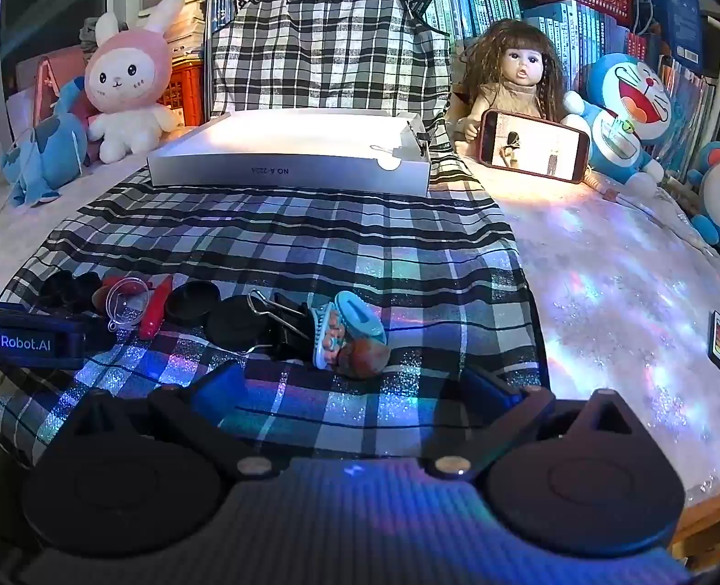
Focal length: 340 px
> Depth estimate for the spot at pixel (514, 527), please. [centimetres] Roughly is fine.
4cm or so.
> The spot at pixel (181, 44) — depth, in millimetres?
Roughly 420mm from the viewpoint.
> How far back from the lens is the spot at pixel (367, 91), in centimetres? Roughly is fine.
The spot at pixel (367, 91) sits about 45cm away.
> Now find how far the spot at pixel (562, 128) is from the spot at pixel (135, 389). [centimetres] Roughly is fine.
Somewhere around 53cm.
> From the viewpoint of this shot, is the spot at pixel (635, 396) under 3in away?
No.
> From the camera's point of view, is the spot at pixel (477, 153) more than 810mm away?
No.
